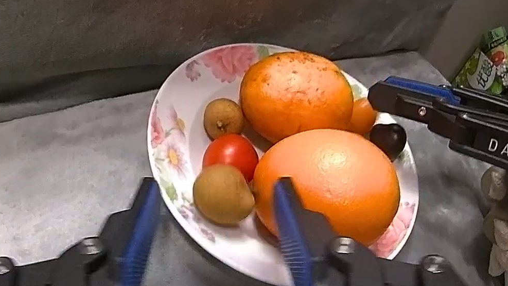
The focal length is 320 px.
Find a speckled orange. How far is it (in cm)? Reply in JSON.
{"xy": [293, 94], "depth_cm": 16.9}
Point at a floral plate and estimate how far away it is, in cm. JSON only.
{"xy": [167, 153], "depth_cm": 16.3}
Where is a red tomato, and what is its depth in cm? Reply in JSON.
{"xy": [231, 153], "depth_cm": 16.7}
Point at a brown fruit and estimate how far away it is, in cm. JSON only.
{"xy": [222, 117], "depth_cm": 18.6}
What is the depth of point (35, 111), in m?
0.19
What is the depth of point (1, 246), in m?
0.12
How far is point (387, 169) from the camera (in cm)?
12.9
